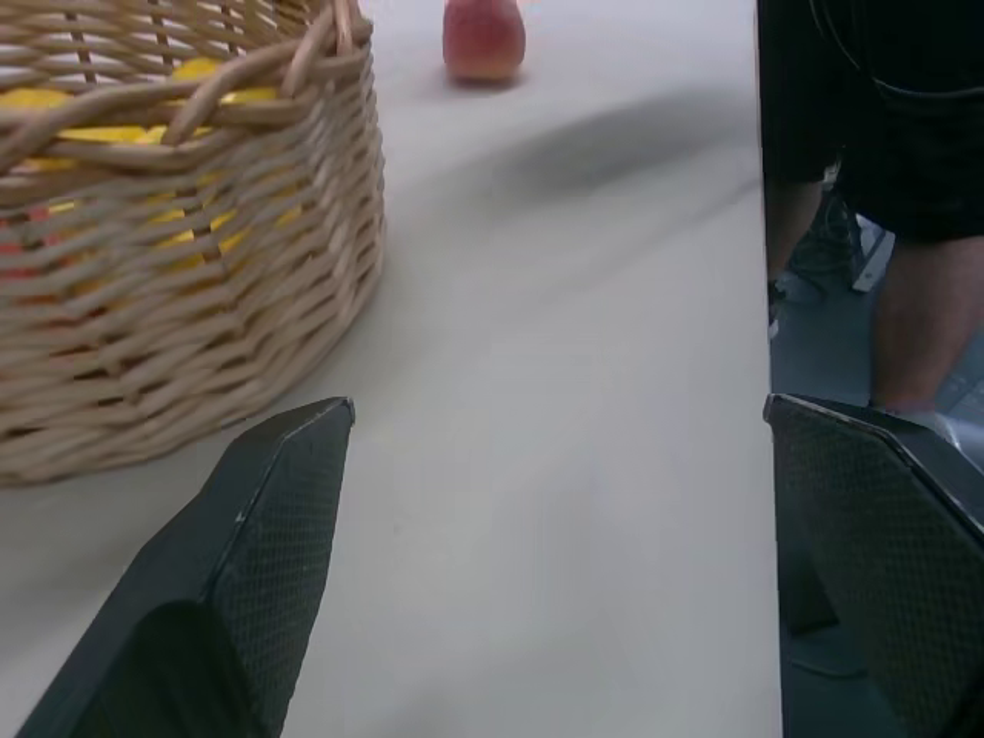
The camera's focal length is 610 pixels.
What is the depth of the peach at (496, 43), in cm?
39.4
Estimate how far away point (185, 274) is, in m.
0.151
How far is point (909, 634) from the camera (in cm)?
6.8
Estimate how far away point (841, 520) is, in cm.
8.1
